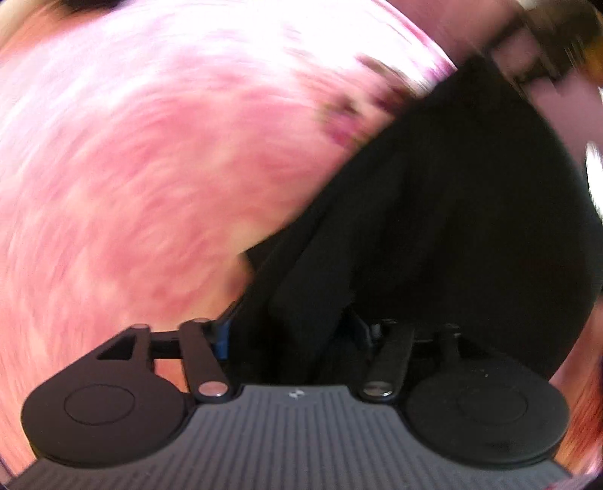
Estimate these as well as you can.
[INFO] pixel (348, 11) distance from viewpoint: 232 millimetres
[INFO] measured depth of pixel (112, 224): 208 millimetres
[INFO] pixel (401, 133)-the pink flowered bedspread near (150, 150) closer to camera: pixel (401, 133)
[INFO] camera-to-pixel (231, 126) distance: 216 millimetres
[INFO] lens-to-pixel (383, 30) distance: 230 millimetres
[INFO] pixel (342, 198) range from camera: 168 millimetres
